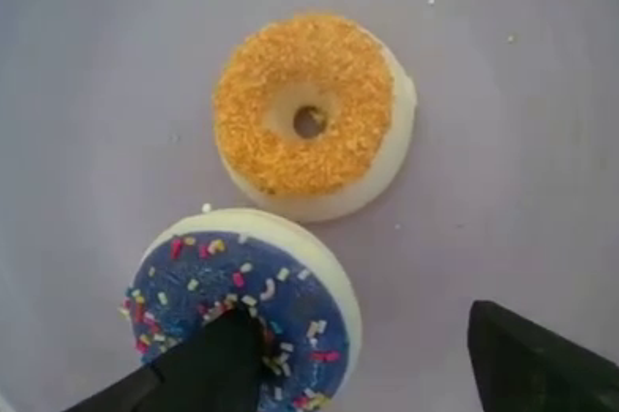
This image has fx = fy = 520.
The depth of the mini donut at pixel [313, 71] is 12 centimeters.
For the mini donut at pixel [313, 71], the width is 5 centimeters.
